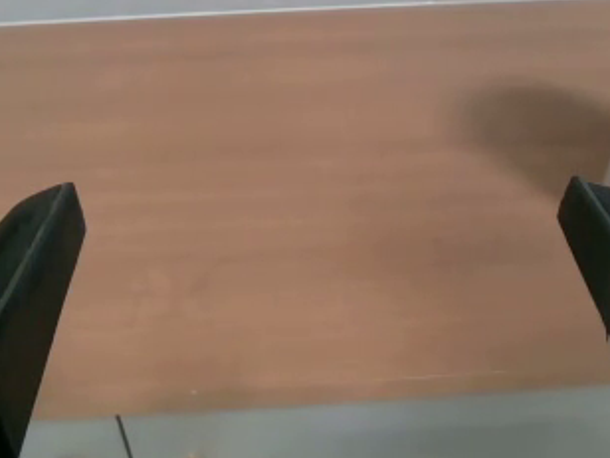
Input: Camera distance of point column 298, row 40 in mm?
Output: Estimated at 759 mm.
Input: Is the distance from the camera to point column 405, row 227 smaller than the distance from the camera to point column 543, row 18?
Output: Yes
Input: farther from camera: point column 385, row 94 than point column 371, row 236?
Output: Yes
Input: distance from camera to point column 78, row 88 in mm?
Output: I'd estimate 659 mm.
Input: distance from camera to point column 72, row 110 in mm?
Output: Point column 72, row 110 sits about 618 mm away.
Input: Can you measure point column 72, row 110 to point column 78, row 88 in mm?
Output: I'd say 51 mm.
